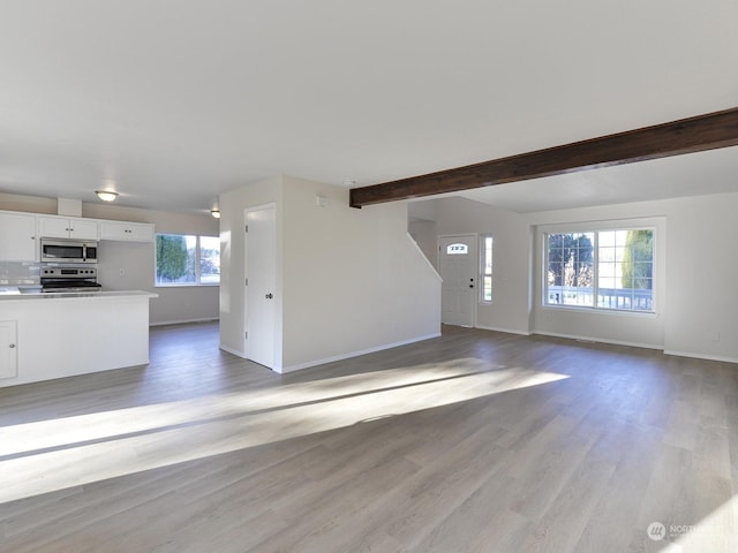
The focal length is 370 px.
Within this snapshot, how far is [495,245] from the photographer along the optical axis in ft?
26.0

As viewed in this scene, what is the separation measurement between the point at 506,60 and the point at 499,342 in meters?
5.43

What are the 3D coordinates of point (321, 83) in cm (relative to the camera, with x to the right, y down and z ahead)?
(-29, -119, 229)

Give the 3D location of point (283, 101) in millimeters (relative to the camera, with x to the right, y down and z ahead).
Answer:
(-589, -1197, 2549)

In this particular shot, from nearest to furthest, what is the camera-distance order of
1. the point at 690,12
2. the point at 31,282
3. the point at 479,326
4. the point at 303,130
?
1. the point at 690,12
2. the point at 303,130
3. the point at 31,282
4. the point at 479,326

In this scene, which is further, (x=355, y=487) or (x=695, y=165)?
(x=695, y=165)

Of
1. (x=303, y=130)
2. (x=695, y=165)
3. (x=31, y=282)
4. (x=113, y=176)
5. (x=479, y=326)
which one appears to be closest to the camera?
(x=303, y=130)

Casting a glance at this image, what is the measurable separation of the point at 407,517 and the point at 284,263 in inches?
128

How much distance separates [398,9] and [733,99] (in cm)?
241

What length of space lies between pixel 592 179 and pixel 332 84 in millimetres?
3818

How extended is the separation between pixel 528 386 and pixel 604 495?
2036 millimetres

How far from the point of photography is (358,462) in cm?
259

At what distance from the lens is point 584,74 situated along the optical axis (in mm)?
2150

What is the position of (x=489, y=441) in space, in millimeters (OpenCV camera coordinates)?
(936, 1285, 2889)

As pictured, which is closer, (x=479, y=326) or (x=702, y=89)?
(x=702, y=89)

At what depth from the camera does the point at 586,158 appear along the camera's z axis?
10.9ft

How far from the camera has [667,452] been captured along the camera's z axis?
8.91 feet

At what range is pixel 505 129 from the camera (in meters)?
3.03

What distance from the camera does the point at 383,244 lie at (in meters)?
6.01

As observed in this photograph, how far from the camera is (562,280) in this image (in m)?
7.37

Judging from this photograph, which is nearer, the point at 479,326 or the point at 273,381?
the point at 273,381

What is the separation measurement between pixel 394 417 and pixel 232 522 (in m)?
1.68

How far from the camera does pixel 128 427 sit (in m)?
3.04
